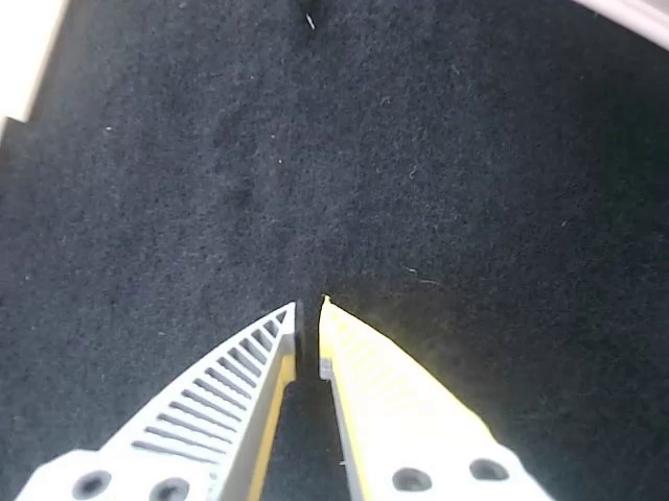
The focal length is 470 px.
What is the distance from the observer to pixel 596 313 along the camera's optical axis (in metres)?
0.135

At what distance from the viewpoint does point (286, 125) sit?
0.144 metres

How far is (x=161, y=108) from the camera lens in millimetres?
146

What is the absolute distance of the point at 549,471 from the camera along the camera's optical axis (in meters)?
0.132

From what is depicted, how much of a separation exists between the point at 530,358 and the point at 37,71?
0.172 metres

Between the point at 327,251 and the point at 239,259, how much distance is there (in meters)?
0.026

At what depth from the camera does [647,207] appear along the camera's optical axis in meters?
0.137

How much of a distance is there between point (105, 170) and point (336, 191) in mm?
70

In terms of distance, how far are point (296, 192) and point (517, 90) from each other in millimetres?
72

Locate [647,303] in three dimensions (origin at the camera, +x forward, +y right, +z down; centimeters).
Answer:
(13.5, 9.2, 1.7)

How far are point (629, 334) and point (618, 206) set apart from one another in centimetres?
3.7

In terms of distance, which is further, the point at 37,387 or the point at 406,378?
the point at 37,387

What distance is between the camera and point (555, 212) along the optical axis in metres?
0.138

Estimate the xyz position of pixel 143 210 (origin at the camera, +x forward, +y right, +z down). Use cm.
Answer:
(14.3, -5.4, -1.0)

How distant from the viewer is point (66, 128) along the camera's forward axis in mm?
146

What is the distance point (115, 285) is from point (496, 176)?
0.383ft

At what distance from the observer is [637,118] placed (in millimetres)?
139

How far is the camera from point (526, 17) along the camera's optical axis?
14.3 cm

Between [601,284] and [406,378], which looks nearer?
[406,378]

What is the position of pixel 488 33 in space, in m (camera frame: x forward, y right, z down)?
(0.143, 0.050, -0.063)
